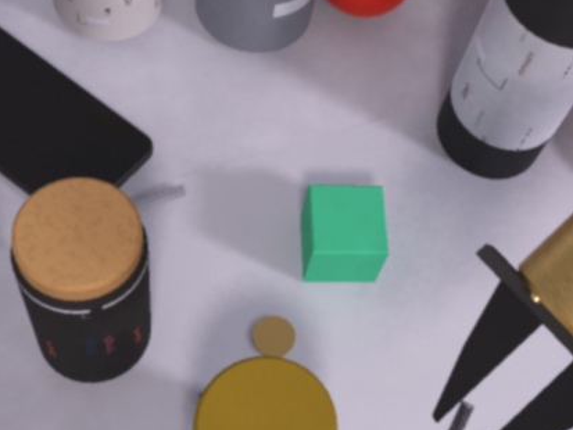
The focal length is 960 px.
**Question:** Where along the depth axis is the block at (343, 233), counting from the camera?
[1] 93.3 centimetres
[2] 34.2 centimetres
[3] 56.5 centimetres
[4] 154.3 centimetres
**Answer:** 3

**Question:** How far does the coin at (274, 336) lie from the point of view of this shot?
[1] 32.1 centimetres
[2] 104.1 centimetres
[3] 57.8 centimetres
[4] 187.3 centimetres
**Answer:** 3

**Question:** Give the 3D distance separating point (106, 359) and the block at (343, 233).
[1] 15.0 centimetres
[2] 27.5 centimetres
[3] 8.2 centimetres
[4] 4.5 centimetres
**Answer:** 1

**Question:** Next: point (106, 359) or point (401, 47), which is closer to the camera?
[1] point (106, 359)
[2] point (401, 47)
**Answer:** 1

**Question:** Who is nearer to the camera, point (389, 323) or point (544, 18)?
[1] point (544, 18)
[2] point (389, 323)
**Answer:** 1

